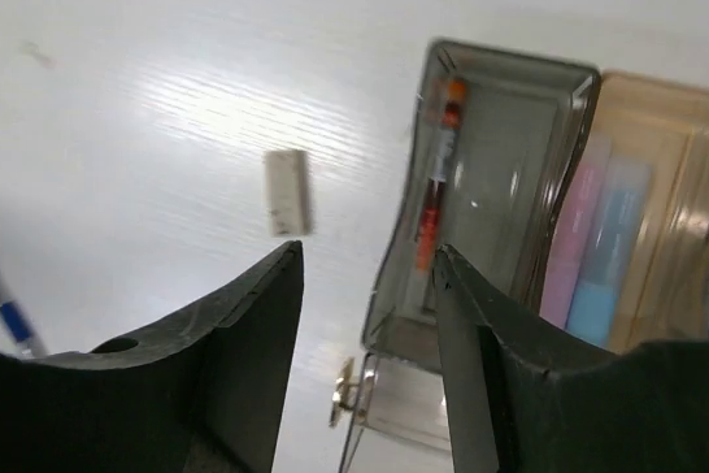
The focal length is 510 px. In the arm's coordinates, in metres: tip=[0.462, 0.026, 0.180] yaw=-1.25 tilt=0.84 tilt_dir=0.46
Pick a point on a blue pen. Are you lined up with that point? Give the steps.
Blue pen: pixel (18, 328)
Going straight down, the gripper lands at: (416, 211)
Offset right in the image: about -0.284 m
Offset up in the image: about -0.089 m
Image right, in the arm's axes = (cos(yaw), sin(yaw)) = (cos(-1.25), sin(-1.25)) = (0.315, -0.949)
Image up, in the arm's axes = (-sin(yaw), cos(yaw)) = (0.949, 0.315)
Move = offset right * image right + offset up * image up = -0.284 * (0.315, -0.949) + (-0.089) * (0.949, 0.315) = (-0.174, 0.241) m
New position = tip + move = (0.462, 0.026) + (-0.174, 0.241) = (0.288, 0.267) m
Length of the move = sqrt((-0.174)^2 + 0.241^2) = 0.297 m
Lined up (within 0.02 m)? 0.297 >= 0.02, so no
